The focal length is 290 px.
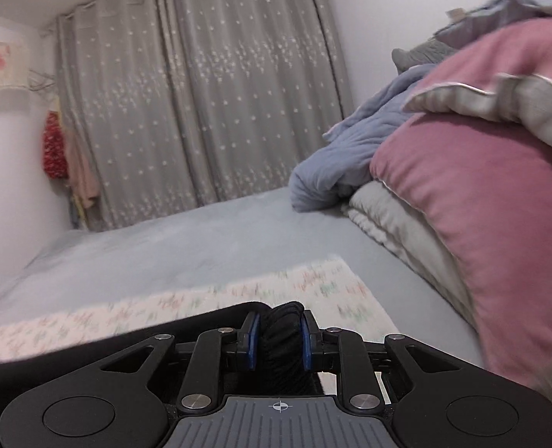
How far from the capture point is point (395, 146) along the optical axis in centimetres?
48.2

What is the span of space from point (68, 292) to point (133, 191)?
5.255 feet

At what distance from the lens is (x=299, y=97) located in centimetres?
198.1

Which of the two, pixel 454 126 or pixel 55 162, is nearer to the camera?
pixel 454 126

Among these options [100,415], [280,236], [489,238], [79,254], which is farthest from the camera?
[79,254]

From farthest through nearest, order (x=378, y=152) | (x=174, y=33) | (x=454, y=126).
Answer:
(x=174, y=33)
(x=378, y=152)
(x=454, y=126)

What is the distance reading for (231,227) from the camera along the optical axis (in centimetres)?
88.2

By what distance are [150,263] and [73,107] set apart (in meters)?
2.047

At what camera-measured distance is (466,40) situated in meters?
0.328

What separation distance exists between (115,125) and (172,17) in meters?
0.961

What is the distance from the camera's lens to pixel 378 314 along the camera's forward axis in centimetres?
34.5

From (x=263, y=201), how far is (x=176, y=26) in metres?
1.740

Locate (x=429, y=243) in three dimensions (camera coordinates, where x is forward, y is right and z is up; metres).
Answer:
(0.353, 0.207, -0.023)

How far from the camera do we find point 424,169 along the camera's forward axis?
0.338 metres

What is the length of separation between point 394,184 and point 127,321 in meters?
0.516

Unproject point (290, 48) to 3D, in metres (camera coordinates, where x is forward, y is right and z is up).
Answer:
(1.872, 0.093, 1.307)

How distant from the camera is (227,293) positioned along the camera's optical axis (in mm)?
499

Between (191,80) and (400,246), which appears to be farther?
(191,80)

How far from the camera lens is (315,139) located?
208.3 cm

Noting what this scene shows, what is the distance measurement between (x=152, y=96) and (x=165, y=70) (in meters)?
0.228

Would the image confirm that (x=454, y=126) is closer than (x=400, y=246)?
Yes

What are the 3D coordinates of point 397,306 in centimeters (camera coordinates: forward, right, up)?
(35.4, 16.3, -10.8)

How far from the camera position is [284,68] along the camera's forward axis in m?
1.917
